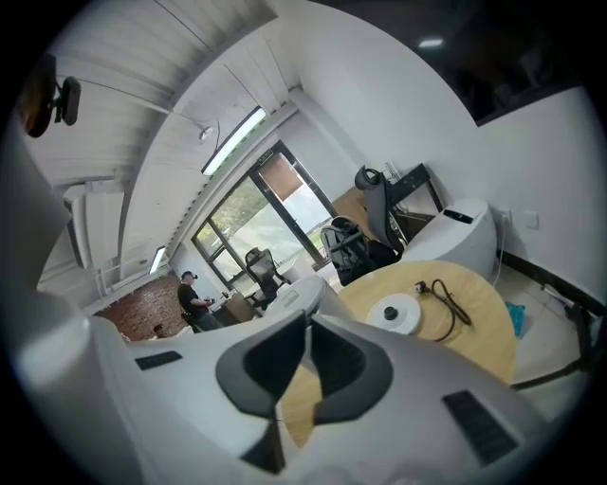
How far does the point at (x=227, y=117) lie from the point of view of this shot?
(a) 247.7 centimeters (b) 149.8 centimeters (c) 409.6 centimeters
b
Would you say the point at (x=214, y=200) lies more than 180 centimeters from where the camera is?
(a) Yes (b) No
a
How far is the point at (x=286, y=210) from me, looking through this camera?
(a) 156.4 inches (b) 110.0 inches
b
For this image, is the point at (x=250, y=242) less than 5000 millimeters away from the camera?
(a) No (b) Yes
b
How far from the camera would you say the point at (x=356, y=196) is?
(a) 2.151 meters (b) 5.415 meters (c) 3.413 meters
a
